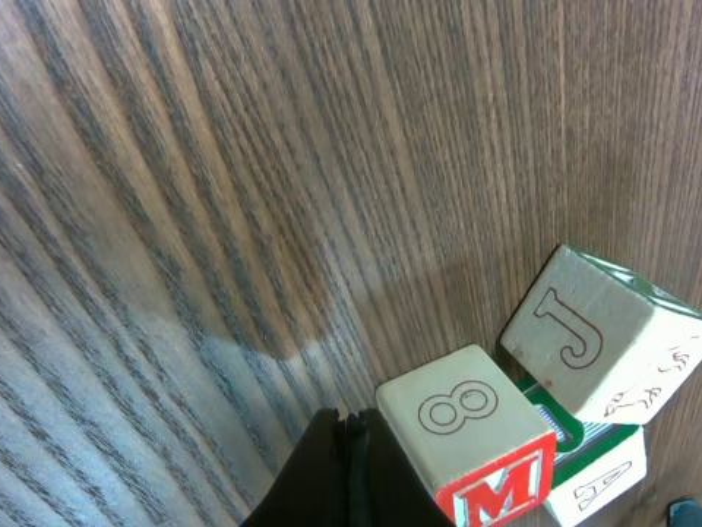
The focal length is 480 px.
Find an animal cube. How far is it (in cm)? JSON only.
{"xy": [607, 338], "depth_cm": 10.0}
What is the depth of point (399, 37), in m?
0.077
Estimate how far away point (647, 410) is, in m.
0.112
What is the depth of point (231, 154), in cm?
7.6
